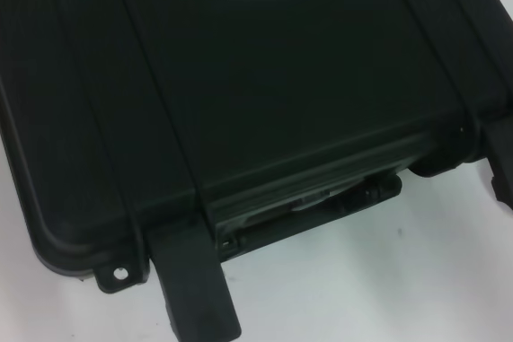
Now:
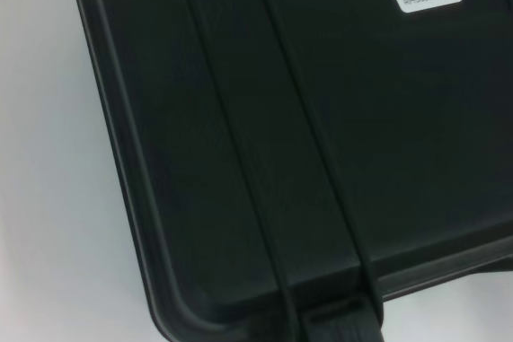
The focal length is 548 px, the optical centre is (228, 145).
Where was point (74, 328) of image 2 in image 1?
out of view
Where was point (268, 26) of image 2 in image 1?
[120, 5]
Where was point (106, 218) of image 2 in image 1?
[12, 202]
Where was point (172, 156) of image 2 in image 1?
[34, 116]
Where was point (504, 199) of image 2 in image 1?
[323, 135]
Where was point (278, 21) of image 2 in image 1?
[129, 0]
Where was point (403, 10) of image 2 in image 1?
out of view
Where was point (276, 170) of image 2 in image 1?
[127, 122]
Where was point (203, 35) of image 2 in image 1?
[63, 15]
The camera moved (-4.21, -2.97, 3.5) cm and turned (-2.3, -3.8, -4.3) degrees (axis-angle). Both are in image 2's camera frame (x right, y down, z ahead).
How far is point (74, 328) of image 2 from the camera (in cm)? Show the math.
Match in image 1: out of view, so can't triangulate
Depth by eye ≈ 29.7 cm
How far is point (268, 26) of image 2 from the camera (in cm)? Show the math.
Match in image 1: (120, 5)
Lens distortion: small
With the camera's turn undone = (120, 5) rotated by (2.3, 3.8, 4.3) degrees = (168, -24)
Parallax in x = 168 - 268 = -100 px
Pixels from centre = 168 - 228 = -60 px
Depth = (focal length · move right - pixels from centre · move ahead) / parallax = (548 · (-4.21) - (-60) · 3.5) / (-100) = (-2307.08 - (-210)) / (-100) = -2097.08 / (-100) = 21.0 cm
